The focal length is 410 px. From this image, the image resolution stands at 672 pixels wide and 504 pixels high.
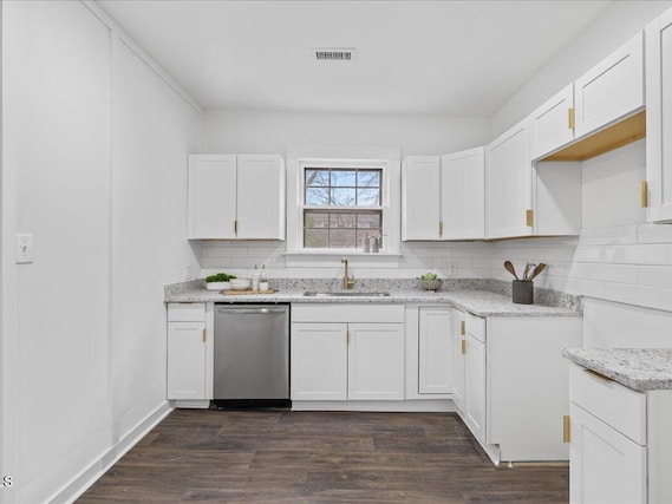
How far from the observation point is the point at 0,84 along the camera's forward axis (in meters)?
1.67

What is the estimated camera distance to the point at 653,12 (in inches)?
74.3

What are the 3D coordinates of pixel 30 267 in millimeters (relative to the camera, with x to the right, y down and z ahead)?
(-1352, 68, 1850)

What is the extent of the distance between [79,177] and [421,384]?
8.92ft

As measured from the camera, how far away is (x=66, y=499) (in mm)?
2089

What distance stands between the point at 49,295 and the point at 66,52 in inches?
47.4

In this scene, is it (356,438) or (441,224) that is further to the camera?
(441,224)

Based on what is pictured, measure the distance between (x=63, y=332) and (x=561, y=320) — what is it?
2.75 m

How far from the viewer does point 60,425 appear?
80.2 inches

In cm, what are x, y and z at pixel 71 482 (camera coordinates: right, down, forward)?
(-134, 117, 212)

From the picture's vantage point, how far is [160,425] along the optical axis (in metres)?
3.06

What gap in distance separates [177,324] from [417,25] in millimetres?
2763

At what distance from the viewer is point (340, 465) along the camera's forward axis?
244cm

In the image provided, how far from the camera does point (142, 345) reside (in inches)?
113

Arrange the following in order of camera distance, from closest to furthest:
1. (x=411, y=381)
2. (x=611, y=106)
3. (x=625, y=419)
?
(x=625, y=419)
(x=611, y=106)
(x=411, y=381)

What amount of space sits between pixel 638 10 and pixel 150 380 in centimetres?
374

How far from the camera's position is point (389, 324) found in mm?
3269

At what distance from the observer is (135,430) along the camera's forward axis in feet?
9.07

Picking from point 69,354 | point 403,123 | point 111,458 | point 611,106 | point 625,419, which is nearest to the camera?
point 625,419

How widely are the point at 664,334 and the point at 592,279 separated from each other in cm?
60

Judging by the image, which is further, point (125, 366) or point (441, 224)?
point (441, 224)

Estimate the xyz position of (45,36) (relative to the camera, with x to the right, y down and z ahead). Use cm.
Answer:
(-135, -100, 194)

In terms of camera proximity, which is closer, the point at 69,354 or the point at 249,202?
the point at 69,354
